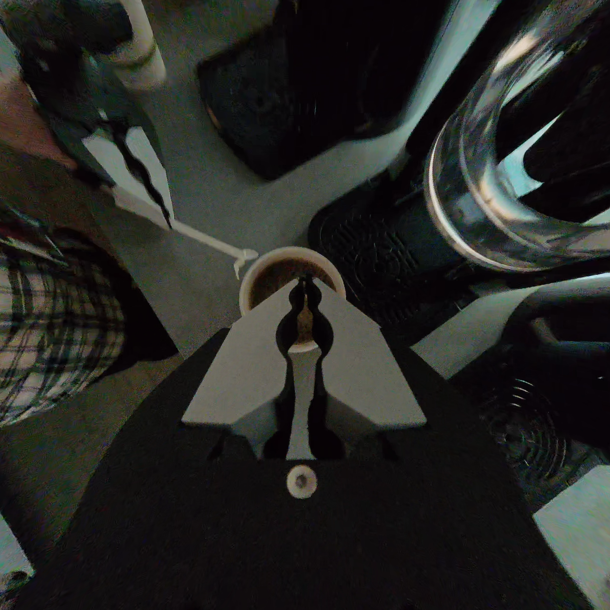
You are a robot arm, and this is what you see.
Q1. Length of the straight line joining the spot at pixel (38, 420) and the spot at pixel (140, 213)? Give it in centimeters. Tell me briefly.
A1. Around 142.3 centimetres, point to point.

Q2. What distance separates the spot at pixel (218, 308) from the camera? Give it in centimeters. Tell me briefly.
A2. Roughly 31.9 centimetres from the viewpoint.

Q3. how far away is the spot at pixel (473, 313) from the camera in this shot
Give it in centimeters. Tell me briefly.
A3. 33.8 centimetres or so.

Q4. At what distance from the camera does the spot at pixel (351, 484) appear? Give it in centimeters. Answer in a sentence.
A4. It's roughly 4.9 centimetres from the lens.

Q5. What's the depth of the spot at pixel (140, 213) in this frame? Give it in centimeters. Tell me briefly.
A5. 28.2 centimetres or so.

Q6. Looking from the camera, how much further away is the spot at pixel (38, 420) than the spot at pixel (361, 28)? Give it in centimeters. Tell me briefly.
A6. 81.2 centimetres farther.

